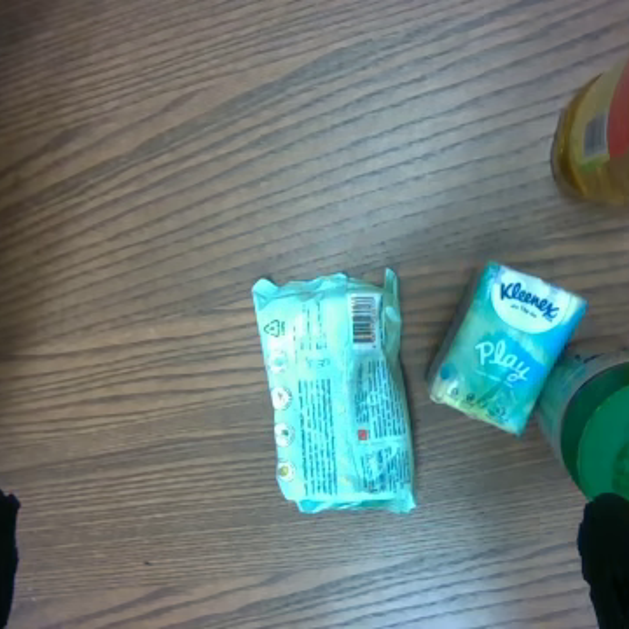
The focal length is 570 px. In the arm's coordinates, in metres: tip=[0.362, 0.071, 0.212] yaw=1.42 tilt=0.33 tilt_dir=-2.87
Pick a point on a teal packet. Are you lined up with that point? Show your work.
Teal packet: at (329, 317)
Where the gripper would land: (367, 332)
Offset right in the picture ≈ -0.020 m
Offset up in the picture ≈ 0.007 m
Picture right, in the arm's axes = (cos(yaw), sin(yaw)) = (cos(1.42), sin(1.42)) = (0.150, 0.989)
Picture up, in the arm's axes = (-sin(yaw), cos(yaw)) = (-0.989, 0.150)
Move = offset right * picture right + offset up * picture up = -0.020 * (0.150, 0.989) + 0.007 * (-0.989, 0.150) = (-0.010, -0.019) m
Goal = tip + move = (0.362, 0.071) + (-0.010, -0.019) = (0.352, 0.052) m
Length of the move = sqrt((-0.010)^2 + (-0.019)^2) = 0.021 m
Lined up (within 0.02 m)? 0.021 >= 0.02, so no
